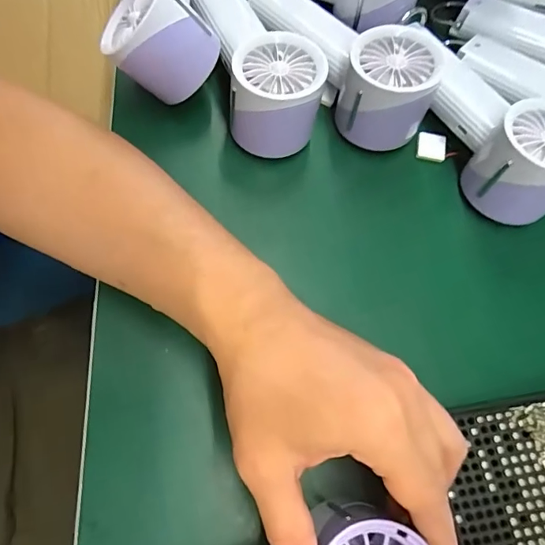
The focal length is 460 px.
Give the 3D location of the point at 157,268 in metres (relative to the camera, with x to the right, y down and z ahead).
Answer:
(-0.063, -0.003, 0.238)

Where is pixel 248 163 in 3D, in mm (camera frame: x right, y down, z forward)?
(-21, -85, 345)

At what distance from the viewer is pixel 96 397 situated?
0.279 m

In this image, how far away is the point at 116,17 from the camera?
297mm

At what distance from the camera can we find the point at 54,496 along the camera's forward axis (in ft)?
1.361

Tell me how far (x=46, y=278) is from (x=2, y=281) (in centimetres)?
10.1

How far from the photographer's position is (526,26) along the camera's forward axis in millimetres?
378

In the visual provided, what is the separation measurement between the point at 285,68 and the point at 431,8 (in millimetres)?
191

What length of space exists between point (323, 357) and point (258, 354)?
0.102 ft

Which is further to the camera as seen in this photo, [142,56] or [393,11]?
[393,11]

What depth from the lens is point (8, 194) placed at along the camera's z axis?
0.867 feet

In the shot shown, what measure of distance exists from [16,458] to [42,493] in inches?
1.60

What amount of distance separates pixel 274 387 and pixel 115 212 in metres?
0.127

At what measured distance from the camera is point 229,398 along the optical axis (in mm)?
226

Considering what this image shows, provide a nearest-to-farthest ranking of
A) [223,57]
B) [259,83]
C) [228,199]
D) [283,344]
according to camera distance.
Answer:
[283,344], [259,83], [223,57], [228,199]

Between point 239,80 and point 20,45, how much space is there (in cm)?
27.7

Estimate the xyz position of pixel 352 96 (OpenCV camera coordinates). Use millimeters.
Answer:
(53, -123, 315)

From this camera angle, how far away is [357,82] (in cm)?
30.4

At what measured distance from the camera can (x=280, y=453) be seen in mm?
209

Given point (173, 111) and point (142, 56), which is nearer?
point (142, 56)

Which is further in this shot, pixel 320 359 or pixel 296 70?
pixel 296 70

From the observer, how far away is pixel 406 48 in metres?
0.313

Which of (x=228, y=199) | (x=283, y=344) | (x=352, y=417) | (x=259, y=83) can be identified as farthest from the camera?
(x=228, y=199)
